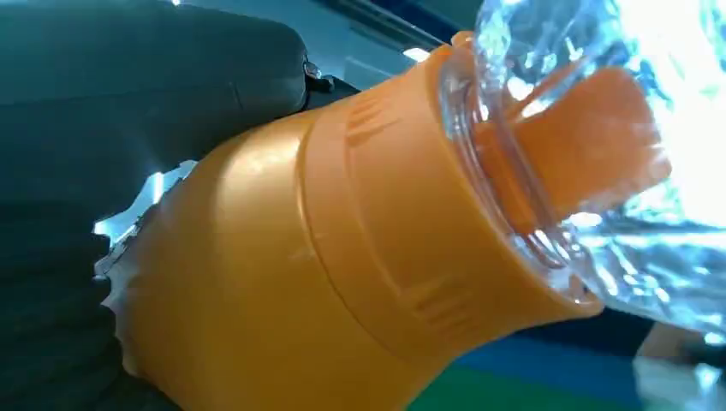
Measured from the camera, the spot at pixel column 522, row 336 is 0.452 m away.
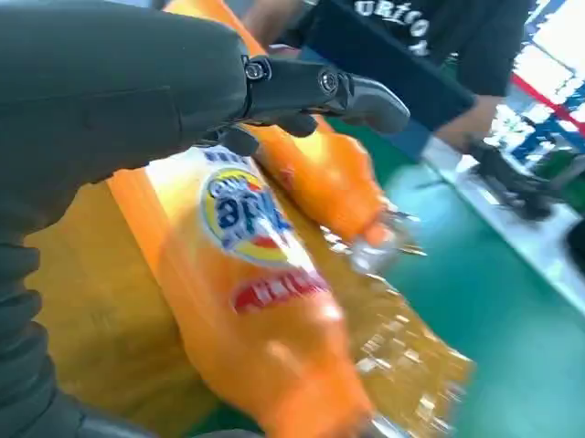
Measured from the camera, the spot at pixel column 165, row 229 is 0.195 m away.
